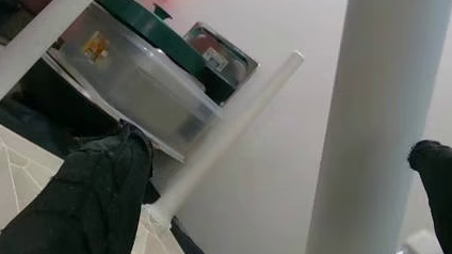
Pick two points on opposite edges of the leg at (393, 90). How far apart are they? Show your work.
Real span: about 2.4 cm
Edge pixels: (335, 79), (430, 98)
Span in pixels = sqrt((430 - 335)^2 + (98 - 79)^2) = 97 px
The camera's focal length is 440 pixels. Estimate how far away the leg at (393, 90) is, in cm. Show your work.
Distance from the camera = focal length * real span / span in pixels = 440 * 2.4 / 97 = 10.9 cm
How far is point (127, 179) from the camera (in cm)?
8.5
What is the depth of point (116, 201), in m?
0.080
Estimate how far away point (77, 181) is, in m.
0.072
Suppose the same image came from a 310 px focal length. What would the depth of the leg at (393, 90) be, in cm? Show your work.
Distance from the camera = focal length * real span / span in pixels = 310 * 2.4 / 97 = 7.7 cm
